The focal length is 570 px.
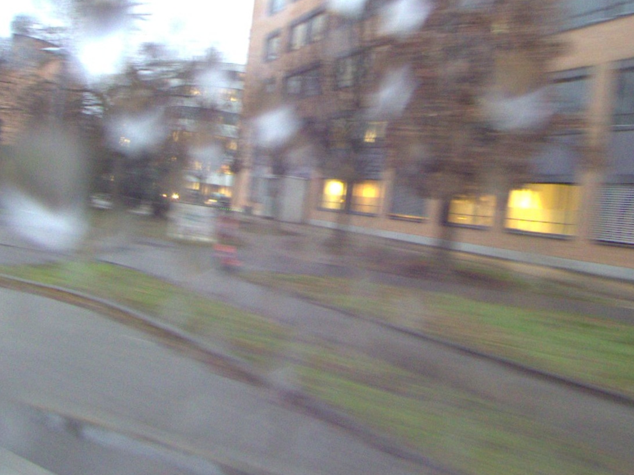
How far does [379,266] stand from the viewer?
48.3ft

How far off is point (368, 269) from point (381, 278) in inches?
49.5

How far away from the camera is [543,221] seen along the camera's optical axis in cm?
2098

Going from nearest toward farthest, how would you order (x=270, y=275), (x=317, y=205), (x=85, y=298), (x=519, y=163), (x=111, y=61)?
1. (x=85, y=298)
2. (x=111, y=61)
3. (x=270, y=275)
4. (x=519, y=163)
5. (x=317, y=205)

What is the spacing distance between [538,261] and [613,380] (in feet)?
50.5

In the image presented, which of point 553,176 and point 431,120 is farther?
point 553,176

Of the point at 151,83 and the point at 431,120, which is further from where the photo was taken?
the point at 151,83

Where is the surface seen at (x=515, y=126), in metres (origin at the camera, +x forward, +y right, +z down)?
(12.64, 4.28, -2.32)

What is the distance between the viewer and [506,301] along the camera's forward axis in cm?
1184

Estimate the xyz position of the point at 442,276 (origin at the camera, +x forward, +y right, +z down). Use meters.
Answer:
(13.86, 2.96, 0.89)

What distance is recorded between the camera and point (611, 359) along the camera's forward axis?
7.05 meters

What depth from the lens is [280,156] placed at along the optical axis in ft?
76.0

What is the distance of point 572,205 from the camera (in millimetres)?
24084

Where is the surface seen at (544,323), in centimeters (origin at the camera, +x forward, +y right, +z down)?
(920, 353, 128)

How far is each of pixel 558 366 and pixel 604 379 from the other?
0.49m

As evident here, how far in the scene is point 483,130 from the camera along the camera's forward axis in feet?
42.6

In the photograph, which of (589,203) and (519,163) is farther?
(589,203)

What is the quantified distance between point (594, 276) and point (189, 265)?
13.0 m

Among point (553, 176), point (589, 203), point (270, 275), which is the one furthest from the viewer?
point (553, 176)

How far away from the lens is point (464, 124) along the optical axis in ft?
40.8

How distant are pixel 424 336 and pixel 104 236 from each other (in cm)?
1001

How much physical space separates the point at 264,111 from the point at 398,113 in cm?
1073

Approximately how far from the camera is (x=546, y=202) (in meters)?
23.6
